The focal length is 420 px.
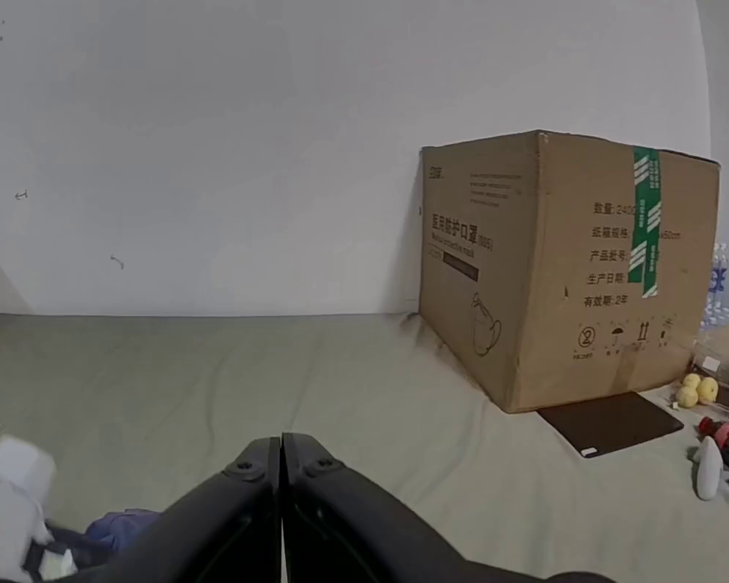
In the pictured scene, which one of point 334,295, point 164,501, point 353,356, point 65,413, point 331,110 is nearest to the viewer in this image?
point 164,501

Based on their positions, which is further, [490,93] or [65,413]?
[490,93]

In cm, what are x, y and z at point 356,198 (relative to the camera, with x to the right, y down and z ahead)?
(-2.1, -26.4, 117.1)

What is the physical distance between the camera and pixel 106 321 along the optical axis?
3.414ft

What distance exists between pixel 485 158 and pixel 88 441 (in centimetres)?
89.0

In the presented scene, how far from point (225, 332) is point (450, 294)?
1.915ft

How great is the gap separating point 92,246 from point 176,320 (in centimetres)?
35.0

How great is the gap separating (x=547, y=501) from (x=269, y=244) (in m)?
0.93

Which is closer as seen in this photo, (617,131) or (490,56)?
(490,56)

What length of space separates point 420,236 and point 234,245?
21.45 inches

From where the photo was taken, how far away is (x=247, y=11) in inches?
37.71

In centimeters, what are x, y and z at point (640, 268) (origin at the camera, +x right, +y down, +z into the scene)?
(53.4, -3.3, 70.3)

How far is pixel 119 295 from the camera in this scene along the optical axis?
1105 mm

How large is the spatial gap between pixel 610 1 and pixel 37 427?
203.9 centimetres

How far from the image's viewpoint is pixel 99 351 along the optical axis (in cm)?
85.9

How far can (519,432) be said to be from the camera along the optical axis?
67.0cm

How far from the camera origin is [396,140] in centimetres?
114.6

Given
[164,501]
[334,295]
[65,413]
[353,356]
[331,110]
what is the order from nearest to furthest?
[164,501] < [65,413] < [353,356] < [331,110] < [334,295]

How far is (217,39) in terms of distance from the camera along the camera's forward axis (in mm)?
965

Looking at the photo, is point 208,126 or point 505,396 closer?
point 505,396

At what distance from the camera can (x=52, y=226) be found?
100.5cm

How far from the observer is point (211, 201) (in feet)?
3.58

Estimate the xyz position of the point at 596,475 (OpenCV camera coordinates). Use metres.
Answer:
(0.361, 0.278, 0.547)
